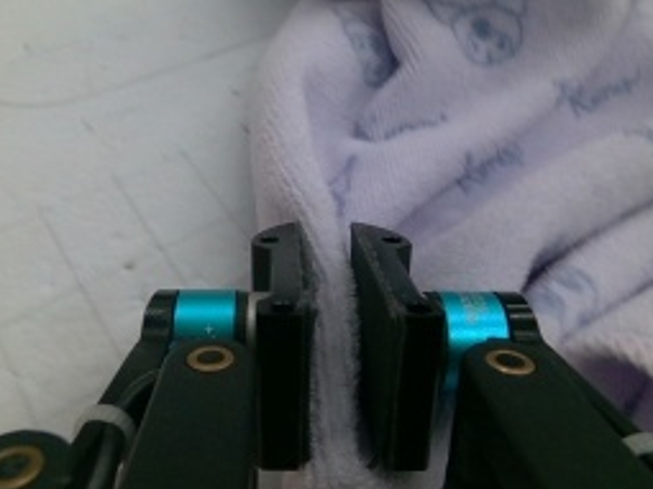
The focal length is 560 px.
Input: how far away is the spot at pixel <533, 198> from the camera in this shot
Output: About 0.131 metres.
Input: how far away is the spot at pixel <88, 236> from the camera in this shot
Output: About 0.127 metres.
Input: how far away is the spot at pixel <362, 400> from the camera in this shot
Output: About 0.091 metres.
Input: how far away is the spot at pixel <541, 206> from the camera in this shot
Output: About 0.130 metres.
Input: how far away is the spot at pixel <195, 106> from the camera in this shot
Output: About 0.158 metres.
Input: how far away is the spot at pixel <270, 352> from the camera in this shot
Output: About 0.077 metres.
